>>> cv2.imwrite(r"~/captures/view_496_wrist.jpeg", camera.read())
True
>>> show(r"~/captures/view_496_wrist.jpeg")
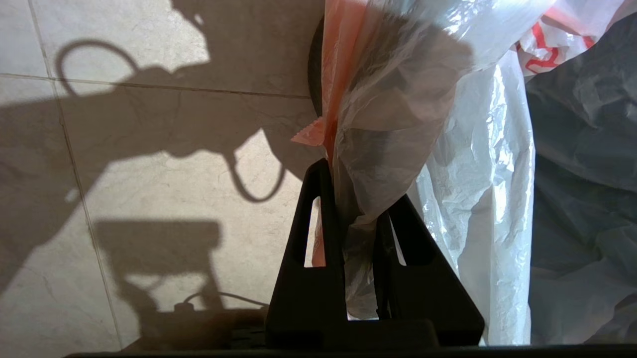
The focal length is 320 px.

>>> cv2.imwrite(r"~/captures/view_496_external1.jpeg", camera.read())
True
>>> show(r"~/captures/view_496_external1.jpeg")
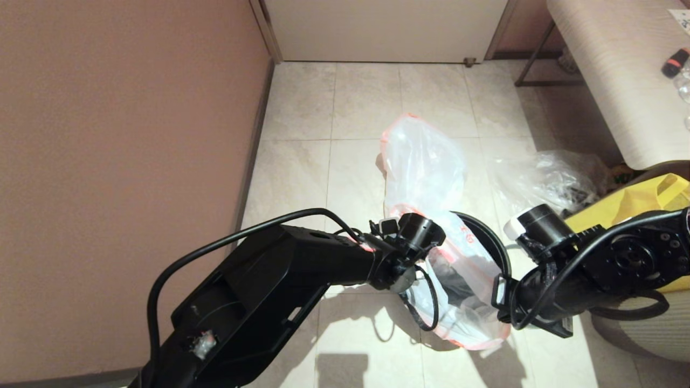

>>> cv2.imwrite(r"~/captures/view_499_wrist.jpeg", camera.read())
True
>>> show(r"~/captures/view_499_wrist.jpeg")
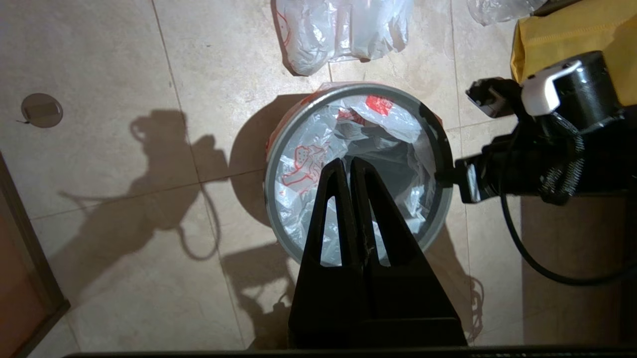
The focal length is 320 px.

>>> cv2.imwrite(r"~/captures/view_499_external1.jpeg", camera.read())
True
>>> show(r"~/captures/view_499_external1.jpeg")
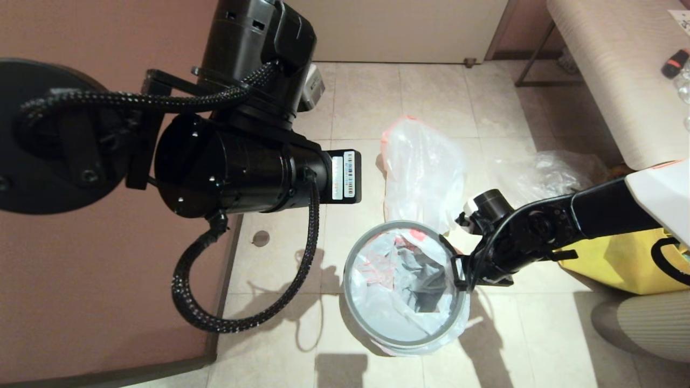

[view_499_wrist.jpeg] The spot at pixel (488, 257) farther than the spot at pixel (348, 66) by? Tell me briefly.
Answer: Roughly 20.4cm.
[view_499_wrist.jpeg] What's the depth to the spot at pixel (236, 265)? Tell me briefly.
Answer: 71.4cm, roughly.
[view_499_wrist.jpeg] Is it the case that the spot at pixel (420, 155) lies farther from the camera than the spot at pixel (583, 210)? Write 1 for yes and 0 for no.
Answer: 0
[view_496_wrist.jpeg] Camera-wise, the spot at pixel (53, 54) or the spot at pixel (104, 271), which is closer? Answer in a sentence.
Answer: The spot at pixel (53, 54) is nearer the lens.
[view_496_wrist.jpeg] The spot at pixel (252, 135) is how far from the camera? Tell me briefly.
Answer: Close to 38.3cm.
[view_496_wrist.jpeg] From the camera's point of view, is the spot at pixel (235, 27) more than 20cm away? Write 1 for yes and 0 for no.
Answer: 1
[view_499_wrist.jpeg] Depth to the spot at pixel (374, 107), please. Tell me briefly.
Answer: 41.7cm from the camera.
